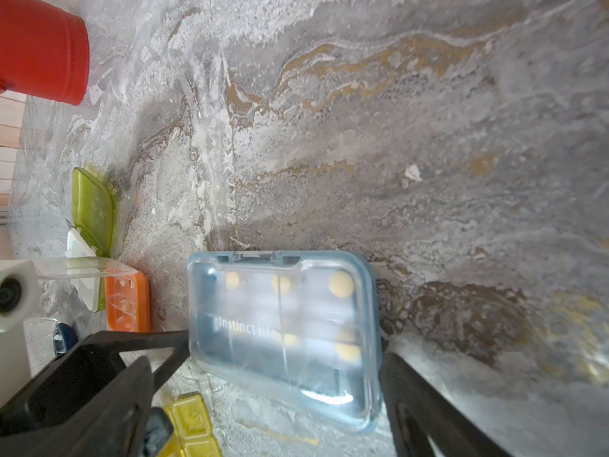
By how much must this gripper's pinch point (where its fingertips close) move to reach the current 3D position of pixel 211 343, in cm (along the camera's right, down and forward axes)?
(-4.7, 1.8, 6.0)

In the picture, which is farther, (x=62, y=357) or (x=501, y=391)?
(x=62, y=357)

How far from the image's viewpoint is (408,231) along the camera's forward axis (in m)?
0.114

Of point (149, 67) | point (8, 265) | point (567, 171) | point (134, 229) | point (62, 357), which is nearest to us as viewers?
point (567, 171)

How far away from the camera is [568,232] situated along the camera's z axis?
0.302 feet

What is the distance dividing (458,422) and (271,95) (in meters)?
0.146

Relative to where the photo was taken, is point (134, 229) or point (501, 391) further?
point (134, 229)

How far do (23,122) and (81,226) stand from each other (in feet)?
1.208

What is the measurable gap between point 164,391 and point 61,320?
326 millimetres

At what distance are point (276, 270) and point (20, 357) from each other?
17.2 cm

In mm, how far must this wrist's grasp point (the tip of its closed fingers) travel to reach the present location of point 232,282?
59

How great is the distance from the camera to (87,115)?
26.8 cm

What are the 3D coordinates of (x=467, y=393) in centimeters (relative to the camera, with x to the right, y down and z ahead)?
(6.2, 6.0, 10.9)

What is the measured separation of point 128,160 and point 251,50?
0.545 feet

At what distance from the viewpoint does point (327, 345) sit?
0.117 m

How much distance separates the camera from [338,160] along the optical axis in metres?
0.126

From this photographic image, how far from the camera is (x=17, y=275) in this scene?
0.126 m

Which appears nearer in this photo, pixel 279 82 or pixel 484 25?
pixel 484 25

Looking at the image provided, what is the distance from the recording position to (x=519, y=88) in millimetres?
94

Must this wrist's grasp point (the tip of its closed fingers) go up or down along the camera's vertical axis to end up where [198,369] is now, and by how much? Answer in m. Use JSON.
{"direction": "down", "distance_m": 0.056}

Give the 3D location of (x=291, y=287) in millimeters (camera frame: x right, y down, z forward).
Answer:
(-7, 26, 122)

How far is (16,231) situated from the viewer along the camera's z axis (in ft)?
1.781

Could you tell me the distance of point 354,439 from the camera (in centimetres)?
13.4

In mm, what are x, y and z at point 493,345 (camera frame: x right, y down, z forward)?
(68, 40, 104)

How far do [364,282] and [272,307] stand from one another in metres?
0.048

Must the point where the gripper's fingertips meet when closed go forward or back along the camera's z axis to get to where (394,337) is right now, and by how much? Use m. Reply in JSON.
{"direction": "forward", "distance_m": 0.026}

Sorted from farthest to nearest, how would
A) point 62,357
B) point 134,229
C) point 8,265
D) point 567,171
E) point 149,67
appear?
point 134,229 > point 149,67 > point 62,357 > point 8,265 > point 567,171
